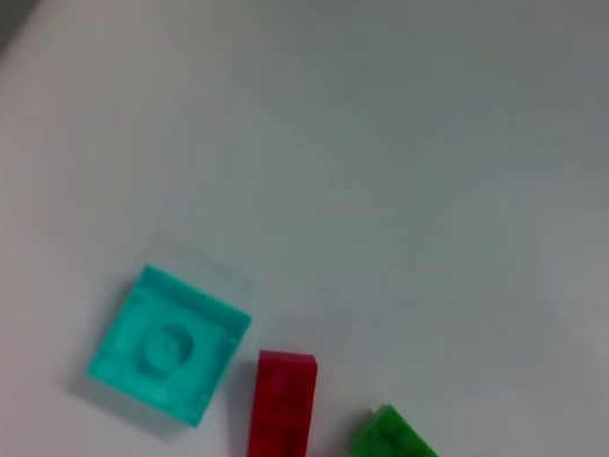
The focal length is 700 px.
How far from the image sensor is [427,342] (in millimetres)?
197

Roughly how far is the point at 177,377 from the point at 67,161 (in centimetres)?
6.7

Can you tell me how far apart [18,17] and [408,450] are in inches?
6.06

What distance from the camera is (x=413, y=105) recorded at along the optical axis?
8.23 inches

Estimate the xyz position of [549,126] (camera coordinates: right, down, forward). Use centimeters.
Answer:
(7.4, -3.1, 21.3)

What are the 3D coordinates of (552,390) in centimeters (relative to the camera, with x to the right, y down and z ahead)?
(7.0, 4.6, 19.8)

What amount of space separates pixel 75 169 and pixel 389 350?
0.330 ft

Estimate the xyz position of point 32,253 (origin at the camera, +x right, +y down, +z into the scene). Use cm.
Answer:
(-7.3, 0.7, 18.9)

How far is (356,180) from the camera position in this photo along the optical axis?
7.98 inches

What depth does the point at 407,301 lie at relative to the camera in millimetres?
198

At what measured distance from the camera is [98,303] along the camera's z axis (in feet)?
0.62

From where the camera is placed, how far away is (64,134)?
0.20 m

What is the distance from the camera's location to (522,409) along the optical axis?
19.6 centimetres

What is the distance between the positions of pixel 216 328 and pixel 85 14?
0.321ft

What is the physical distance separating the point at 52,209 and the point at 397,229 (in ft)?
0.32

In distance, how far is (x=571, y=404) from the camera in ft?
0.65

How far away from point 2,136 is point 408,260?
0.386ft

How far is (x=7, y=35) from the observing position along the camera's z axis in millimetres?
189
